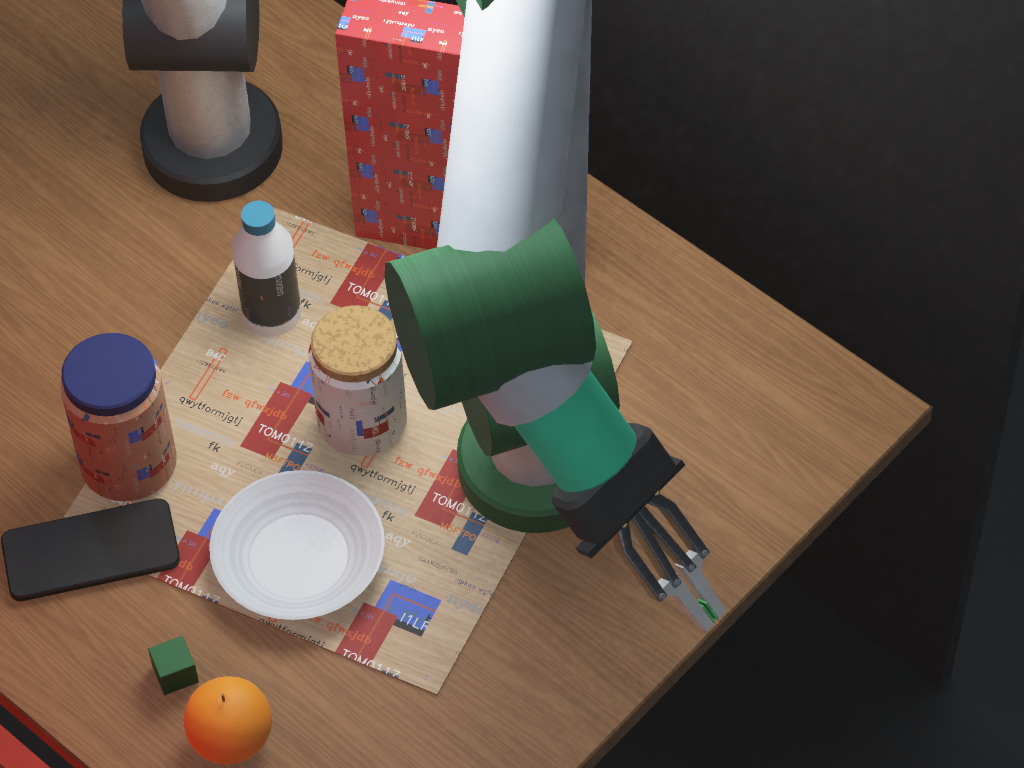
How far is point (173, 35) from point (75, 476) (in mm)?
410

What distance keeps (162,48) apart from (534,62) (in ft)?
2.50

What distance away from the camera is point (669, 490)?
2.68 metres

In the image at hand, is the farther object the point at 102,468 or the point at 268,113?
the point at 268,113

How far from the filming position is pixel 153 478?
2660 millimetres

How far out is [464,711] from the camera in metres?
2.56

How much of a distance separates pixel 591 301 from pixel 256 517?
389 mm

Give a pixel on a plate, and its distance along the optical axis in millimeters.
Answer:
(297,545), 2645 millimeters

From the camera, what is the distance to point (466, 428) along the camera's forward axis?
2676 mm

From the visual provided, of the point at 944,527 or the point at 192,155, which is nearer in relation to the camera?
the point at 192,155

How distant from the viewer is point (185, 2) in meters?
2.63

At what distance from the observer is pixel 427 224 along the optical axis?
9.204 ft

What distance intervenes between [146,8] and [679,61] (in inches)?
20.47

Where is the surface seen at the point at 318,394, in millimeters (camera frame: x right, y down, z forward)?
(-172, 9, 2646)

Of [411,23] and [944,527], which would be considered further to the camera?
[944,527]

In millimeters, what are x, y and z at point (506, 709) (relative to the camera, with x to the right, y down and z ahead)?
(-5, 279, 2555)

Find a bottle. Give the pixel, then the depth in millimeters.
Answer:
(266, 272), 2699 millimeters

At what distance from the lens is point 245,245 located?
268.8 cm

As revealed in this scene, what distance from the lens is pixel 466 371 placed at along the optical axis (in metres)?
2.01
